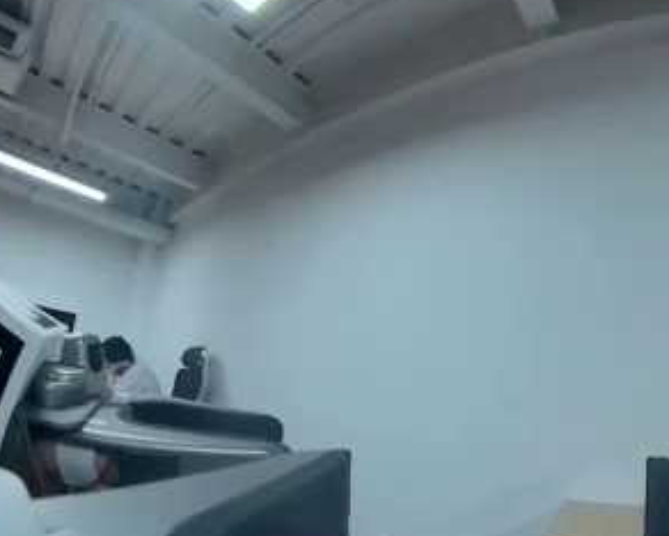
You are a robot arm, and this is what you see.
Which is the far one, the spot at pixel (573,473) or the spot at pixel (578,67)? My answer is the spot at pixel (578,67).
Estimate depth: the spot at pixel (420,310). [m] About 1.42 m from the camera.
camera to the spot at pixel (507,14) longer than camera to the spot at pixel (321,122)? no
Camera-to-spot at pixel (349,239) range? [m] I'd say 1.92 m.
Where along the depth axis is the spot at pixel (507,90), counting from the camera? [m] 1.39 m from the camera.
how far apart the spot at pixel (573,473) and the spot at pixel (507,14)
[m] Straight line: 2.05 m.
Checking: how far is the spot at pixel (507,90) from the spot at pixel (321,122)? [m] Roughly 1.29 m in a straight line.
